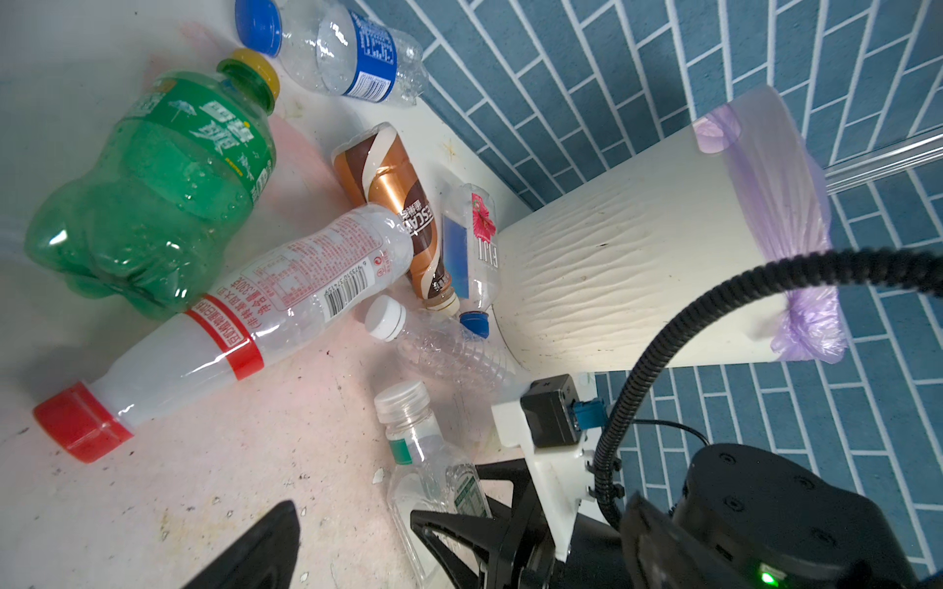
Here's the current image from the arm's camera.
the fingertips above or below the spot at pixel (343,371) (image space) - below
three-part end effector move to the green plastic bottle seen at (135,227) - 5.3 in left / 2.3 in up / 3.3 in forward
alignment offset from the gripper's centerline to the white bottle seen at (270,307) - 3.9 in left / 0.6 in up
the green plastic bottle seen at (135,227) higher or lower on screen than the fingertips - higher
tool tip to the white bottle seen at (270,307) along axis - 4.0 in
